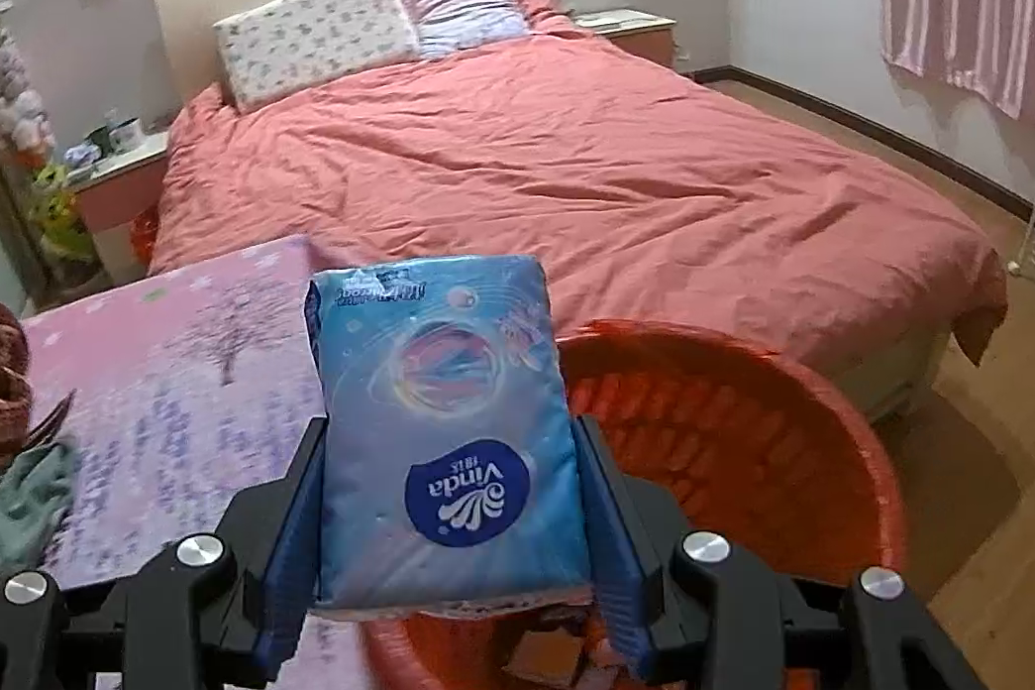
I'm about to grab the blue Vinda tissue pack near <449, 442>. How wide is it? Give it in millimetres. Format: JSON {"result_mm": 44}
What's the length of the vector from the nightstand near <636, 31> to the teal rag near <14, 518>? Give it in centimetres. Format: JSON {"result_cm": 249.6}
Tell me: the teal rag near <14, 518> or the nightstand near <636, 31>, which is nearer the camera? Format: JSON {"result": "teal rag"}
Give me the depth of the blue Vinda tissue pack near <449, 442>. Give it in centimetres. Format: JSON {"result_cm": 10.4}
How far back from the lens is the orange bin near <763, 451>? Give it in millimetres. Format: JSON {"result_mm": 349}
